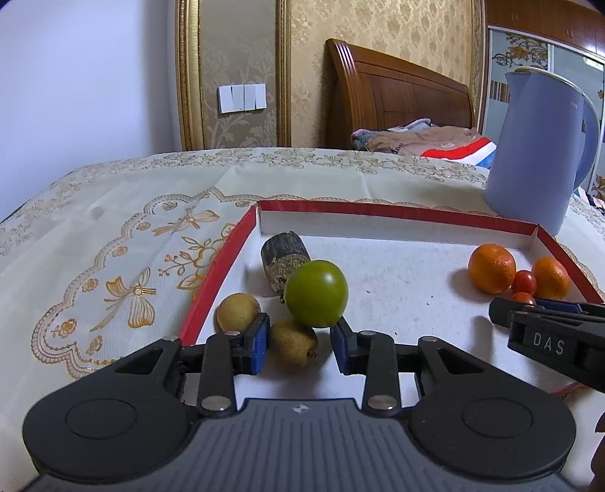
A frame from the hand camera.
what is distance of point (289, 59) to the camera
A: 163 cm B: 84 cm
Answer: B
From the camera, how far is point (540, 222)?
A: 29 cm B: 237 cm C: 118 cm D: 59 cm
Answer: A
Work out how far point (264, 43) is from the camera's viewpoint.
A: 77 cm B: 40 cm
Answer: A
